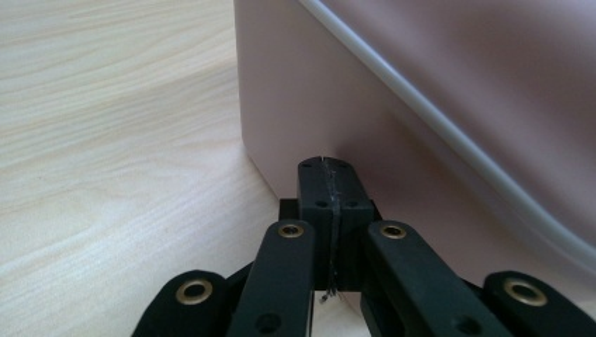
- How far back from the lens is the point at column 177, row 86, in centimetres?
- Its depth is about 22.6 centimetres.
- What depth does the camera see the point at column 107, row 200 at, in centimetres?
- 17.4 centimetres.
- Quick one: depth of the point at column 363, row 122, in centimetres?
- Depth: 8.6 centimetres.
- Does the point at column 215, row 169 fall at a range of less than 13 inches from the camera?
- yes
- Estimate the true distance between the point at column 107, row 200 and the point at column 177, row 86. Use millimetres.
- Estimated: 97 millimetres.
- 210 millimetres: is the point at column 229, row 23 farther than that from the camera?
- yes
